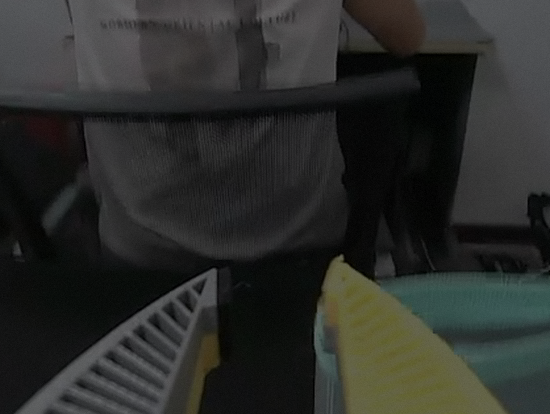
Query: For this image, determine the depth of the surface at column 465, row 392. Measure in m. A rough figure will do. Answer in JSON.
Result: {"answer_m": 0.09}
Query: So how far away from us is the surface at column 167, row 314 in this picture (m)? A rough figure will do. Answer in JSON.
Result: {"answer_m": 0.12}
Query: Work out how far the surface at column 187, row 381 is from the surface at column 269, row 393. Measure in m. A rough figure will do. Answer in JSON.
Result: {"answer_m": 0.38}
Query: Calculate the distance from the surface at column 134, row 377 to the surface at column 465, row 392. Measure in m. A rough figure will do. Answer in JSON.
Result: {"answer_m": 0.05}
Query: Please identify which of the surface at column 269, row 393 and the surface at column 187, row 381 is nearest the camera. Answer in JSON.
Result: {"answer": "surface at column 187, row 381"}
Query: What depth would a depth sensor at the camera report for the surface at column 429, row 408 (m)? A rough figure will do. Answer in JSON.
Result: {"answer_m": 0.09}
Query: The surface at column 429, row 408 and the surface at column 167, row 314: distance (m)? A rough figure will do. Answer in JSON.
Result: {"answer_m": 0.06}
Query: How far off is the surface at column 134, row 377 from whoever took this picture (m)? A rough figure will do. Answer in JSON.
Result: {"answer_m": 0.10}
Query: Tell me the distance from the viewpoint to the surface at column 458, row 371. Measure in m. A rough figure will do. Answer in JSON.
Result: {"answer_m": 0.10}
